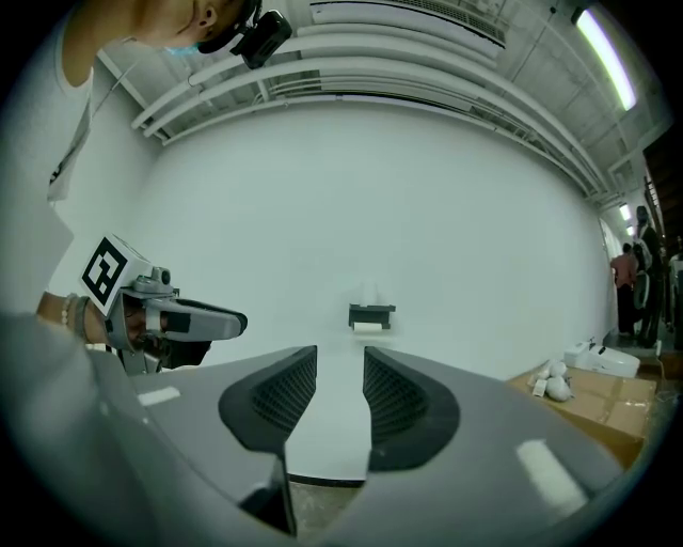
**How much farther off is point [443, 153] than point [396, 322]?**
6.7 inches

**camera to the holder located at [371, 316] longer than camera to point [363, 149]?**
no

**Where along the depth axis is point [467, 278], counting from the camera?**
26.2 inches

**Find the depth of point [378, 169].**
30.9 inches

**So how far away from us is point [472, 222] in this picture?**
28.2 inches

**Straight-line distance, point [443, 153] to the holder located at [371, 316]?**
43.6 inches

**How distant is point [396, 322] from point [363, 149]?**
37.5 inches

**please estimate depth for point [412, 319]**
25.2 inches

